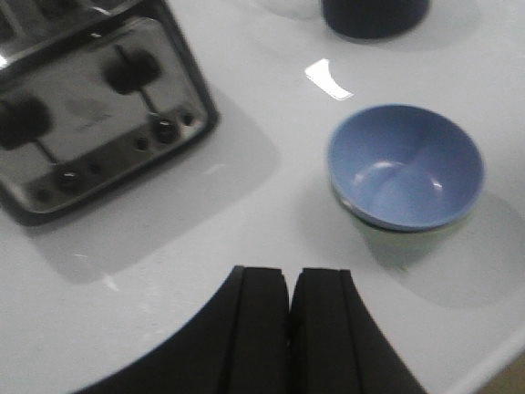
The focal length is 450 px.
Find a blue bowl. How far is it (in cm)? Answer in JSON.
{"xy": [406, 169], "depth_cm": 44.4}
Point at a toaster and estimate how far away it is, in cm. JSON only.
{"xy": [104, 93], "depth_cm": 44.9}
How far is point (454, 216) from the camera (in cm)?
35.0
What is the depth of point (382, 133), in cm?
43.8
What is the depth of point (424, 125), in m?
0.427
